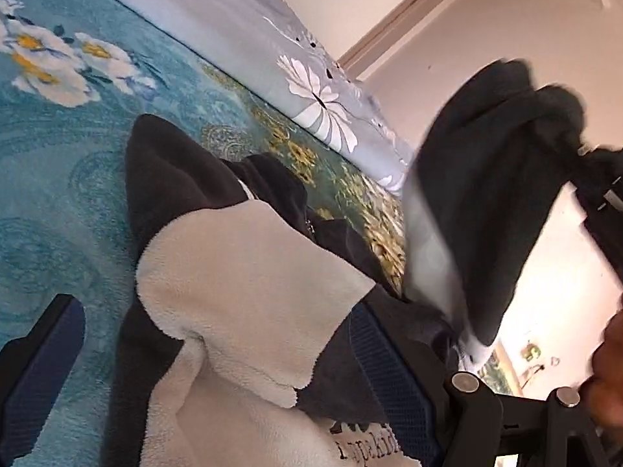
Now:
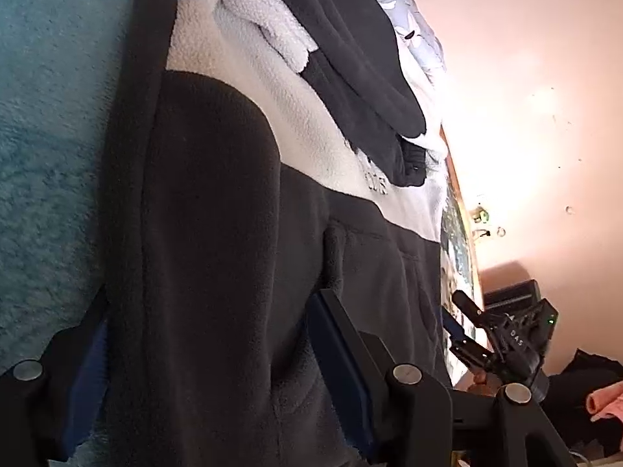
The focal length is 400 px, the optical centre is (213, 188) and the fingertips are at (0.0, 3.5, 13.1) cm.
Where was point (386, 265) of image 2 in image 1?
out of view
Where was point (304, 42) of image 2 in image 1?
[292, 386]
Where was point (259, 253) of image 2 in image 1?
out of view
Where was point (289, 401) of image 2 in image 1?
out of view
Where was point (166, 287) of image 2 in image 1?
out of view
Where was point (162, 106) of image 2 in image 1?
out of view
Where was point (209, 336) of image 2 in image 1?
out of view
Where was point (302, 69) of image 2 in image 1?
[291, 406]
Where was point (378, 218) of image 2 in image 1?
out of view
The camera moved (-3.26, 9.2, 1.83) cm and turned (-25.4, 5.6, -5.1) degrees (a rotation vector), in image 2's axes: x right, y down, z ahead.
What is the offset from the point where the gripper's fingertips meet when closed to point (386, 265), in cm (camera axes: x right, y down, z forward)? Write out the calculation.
Match in image 1: out of view, so can't triangulate
Estimated depth ≈ 24.6 cm
Right of the camera ≈ 11.6 cm
Down from the camera ≈ 5.1 cm
Offset = (right, down, depth) − fingertips = (11.6, 5.1, 24.6) − (0.0, 3.5, 13.1) = (11.6, 1.6, 11.5) cm
Would the fingertips close on that exact spot? no
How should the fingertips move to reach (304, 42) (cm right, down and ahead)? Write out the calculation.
Match in image 1: (292, 386)
Lens distortion: too large to triangulate
Estimated depth ≈ 20.1 cm
Right of the camera ≈ 4.9 cm
Down from the camera ≈ -7.9 cm
Offset = (right, down, depth) − fingertips = (4.9, -7.9, 20.1) − (0.0, 3.5, 13.1) = (4.9, -11.4, 7.0) cm
Would the fingertips close on that exact spot? no
